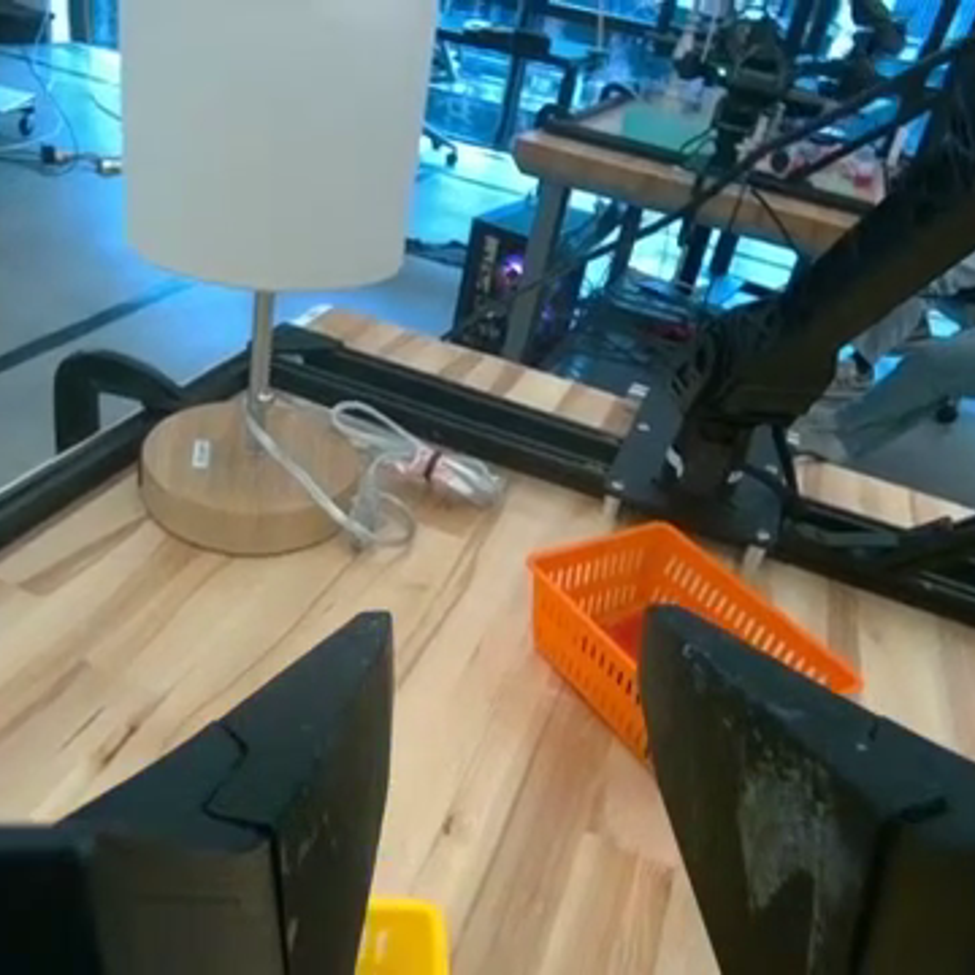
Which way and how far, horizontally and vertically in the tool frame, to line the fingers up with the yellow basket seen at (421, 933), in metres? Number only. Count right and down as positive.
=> -0.019, 0.185
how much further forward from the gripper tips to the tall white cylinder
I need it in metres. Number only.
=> 0.351
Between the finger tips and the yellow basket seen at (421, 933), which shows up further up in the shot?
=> The finger tips.
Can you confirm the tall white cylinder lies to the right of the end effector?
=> No.
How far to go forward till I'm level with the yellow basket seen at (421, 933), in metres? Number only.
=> 0.131
